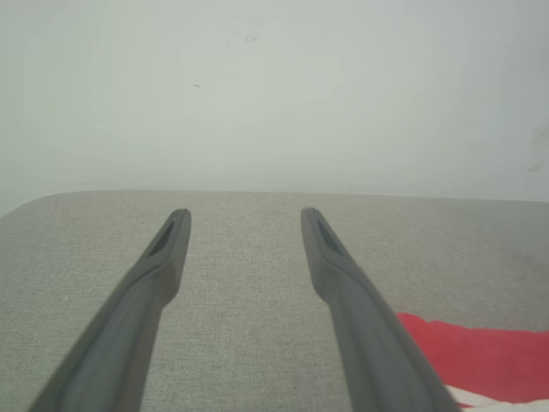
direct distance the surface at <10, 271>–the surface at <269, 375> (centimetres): 30
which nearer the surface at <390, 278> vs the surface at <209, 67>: surface at <390, 278>
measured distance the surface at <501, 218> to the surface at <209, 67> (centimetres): 59
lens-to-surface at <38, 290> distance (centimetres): 26
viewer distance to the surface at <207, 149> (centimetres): 63
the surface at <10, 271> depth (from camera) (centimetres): 28
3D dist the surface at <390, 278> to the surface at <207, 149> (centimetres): 47
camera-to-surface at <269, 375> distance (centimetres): 22
